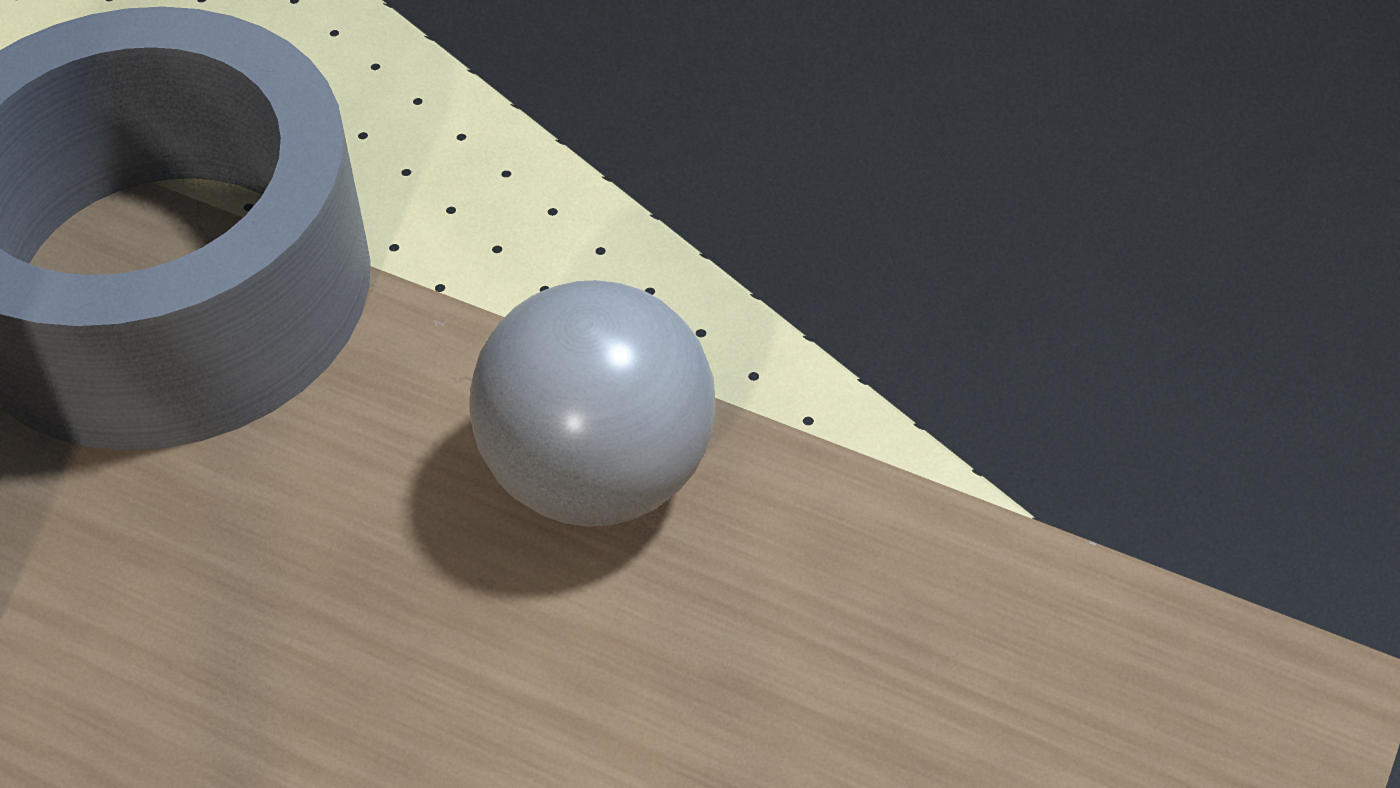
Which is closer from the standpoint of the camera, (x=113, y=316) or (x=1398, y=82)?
(x=113, y=316)

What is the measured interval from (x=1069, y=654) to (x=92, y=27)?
0.950 feet

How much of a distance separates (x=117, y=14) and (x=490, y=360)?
15.2 centimetres

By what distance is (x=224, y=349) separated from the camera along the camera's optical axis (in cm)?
48.5

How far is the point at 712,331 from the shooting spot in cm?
52.6

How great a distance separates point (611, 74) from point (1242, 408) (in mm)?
638

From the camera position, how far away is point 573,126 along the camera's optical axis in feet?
6.006

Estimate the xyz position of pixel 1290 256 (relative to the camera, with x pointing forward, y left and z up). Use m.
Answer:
(1.729, -0.495, 0.115)

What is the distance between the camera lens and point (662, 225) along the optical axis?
0.548 meters

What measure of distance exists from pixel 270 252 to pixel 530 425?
0.261ft

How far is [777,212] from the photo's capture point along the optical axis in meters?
1.765

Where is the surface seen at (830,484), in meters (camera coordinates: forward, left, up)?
(0.496, -0.031, -0.022)

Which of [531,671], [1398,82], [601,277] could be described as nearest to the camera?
[531,671]

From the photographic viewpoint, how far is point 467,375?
518 mm

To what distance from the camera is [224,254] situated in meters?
0.479

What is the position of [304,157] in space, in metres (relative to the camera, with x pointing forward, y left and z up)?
(0.498, 0.095, 0.057)

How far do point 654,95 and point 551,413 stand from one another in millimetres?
1431

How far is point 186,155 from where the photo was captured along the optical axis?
1.813ft

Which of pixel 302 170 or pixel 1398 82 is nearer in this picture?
pixel 302 170

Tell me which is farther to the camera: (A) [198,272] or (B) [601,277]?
(B) [601,277]

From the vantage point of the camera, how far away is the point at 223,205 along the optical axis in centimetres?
55.4

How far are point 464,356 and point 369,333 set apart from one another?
0.026 metres

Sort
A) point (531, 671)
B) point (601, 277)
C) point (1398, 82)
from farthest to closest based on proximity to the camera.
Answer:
point (1398, 82) > point (601, 277) > point (531, 671)
